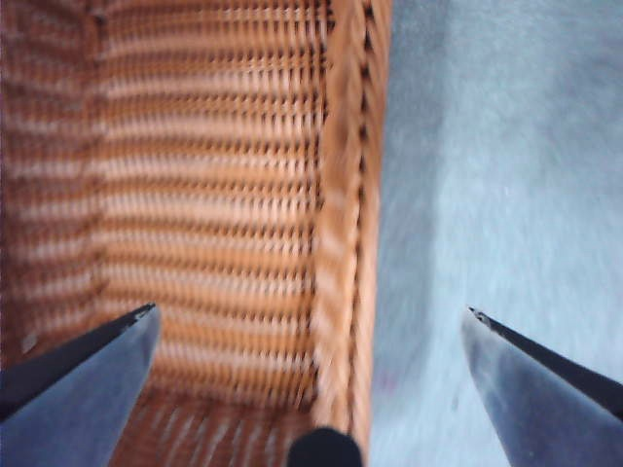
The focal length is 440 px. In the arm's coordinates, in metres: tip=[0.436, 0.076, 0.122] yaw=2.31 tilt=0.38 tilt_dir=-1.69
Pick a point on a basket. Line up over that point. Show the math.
Basket: at (193, 141)
Where the gripper would land: (345, 287)
Gap right in the picture: about -0.091 m
Gap up in the picture: about 0.064 m
Picture right, in the arm's axes = (cos(yaw), sin(yaw)) = (cos(2.31), sin(2.31)) = (-0.674, 0.739)
Picture up, in the arm's axes = (-sin(yaw), cos(yaw)) = (-0.739, -0.674)
Move = gap right * picture right + gap up * picture up = -0.091 * (-0.674, 0.739) + 0.064 * (-0.739, -0.674) = (0.014, -0.110) m
Target = tip + move = (0.436, 0.076) + (0.014, -0.110) = (0.450, -0.034) m
Distance to move = sqrt(0.014^2 + (-0.110)^2) = 0.111 m
Lined up to begin with (within 0.02 m)? 0.111 >= 0.02, so no
